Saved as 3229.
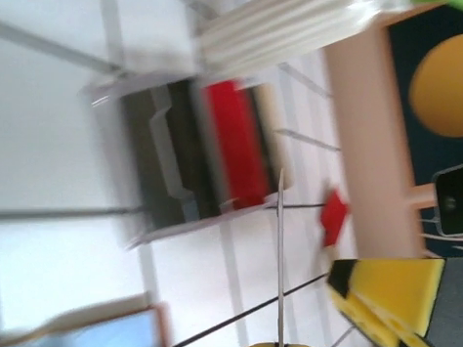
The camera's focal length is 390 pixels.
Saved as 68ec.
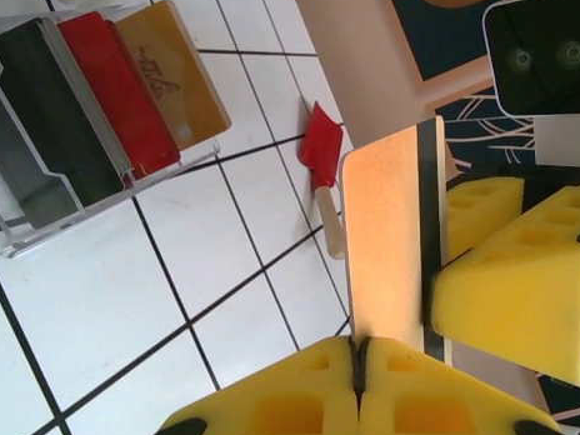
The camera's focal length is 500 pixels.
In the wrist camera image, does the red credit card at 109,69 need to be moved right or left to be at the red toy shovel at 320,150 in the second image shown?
right

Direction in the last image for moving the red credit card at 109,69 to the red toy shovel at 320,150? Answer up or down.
down

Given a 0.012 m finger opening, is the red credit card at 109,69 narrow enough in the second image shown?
nope

